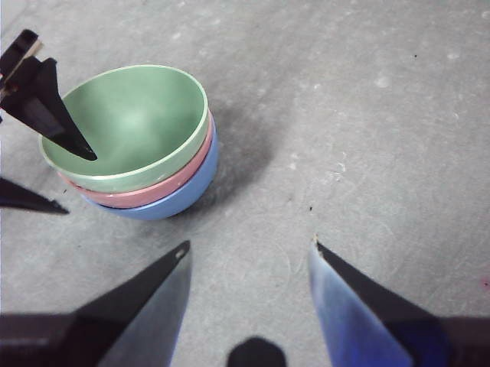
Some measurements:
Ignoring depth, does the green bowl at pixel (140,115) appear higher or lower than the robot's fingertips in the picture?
In the picture, the green bowl at pixel (140,115) appears higher than the robot's fingertips.
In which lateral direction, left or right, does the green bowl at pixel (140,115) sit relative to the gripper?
Left for the green bowl at pixel (140,115).
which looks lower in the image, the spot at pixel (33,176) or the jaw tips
In the image, the jaw tips appear lower than the spot at pixel (33,176).
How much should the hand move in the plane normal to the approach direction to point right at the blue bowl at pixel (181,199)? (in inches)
Move 2.5 inches left and 2.2 inches down.
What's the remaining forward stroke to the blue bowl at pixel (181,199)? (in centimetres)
17.5 centimetres.
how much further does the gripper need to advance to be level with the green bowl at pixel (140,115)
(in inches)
Something like 10.6 inches.
